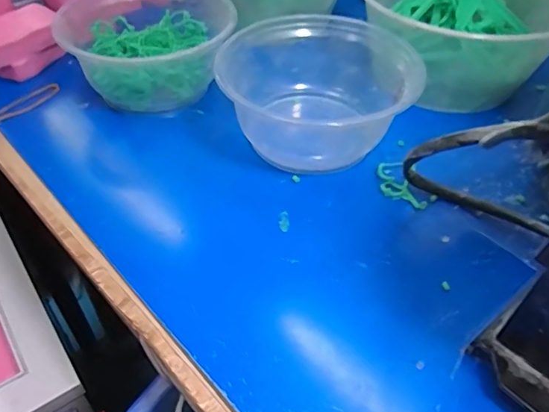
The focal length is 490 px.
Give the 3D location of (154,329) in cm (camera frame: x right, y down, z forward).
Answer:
(-6.4, 6.6, 25.5)

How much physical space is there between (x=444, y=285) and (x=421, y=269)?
0.051 ft

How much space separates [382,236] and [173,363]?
14.7 centimetres

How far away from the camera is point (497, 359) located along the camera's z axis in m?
0.24

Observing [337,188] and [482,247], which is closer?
[482,247]

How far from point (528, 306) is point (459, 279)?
67 mm

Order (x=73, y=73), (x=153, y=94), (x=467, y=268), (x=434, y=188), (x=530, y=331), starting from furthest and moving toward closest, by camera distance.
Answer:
(x=73, y=73) → (x=153, y=94) → (x=434, y=188) → (x=467, y=268) → (x=530, y=331)

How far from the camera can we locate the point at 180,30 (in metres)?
0.40

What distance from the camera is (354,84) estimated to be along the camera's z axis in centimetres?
38.7

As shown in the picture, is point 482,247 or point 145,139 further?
point 145,139

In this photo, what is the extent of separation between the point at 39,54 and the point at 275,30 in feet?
0.68

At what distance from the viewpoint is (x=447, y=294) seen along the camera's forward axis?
27.9 centimetres

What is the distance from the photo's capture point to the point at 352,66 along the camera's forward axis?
0.38 meters

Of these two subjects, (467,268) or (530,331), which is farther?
(467,268)

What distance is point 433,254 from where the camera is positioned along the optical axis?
0.30 metres

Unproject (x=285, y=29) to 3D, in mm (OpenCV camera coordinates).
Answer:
(7, -129, 364)

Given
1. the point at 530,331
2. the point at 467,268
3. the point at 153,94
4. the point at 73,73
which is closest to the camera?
the point at 530,331

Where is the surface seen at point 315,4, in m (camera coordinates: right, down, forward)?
(0.035, -0.180, 0.446)

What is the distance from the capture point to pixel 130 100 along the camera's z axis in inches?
14.87

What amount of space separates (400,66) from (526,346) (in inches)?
7.58

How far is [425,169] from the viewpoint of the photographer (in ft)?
1.15

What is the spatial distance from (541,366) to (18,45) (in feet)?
1.37

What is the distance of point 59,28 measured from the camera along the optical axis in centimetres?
37.7
